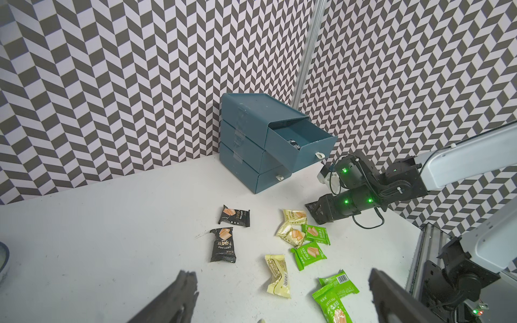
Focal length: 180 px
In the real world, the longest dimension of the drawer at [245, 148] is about 8.1 inches.
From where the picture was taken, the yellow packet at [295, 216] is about 20.8 inches away.
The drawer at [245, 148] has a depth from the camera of 21.1 inches.
